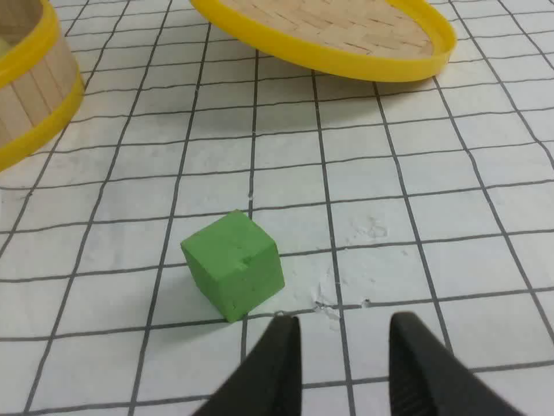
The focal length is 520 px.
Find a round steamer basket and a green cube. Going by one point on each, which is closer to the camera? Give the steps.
Round steamer basket: at (384, 41), depth ≈ 44.4 cm
Green cube: at (230, 252), depth ≈ 24.7 cm
Depths: 24.7 < 44.4
Answer: green cube
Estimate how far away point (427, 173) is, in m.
0.337
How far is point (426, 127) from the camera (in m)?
0.373
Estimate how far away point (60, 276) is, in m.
0.292
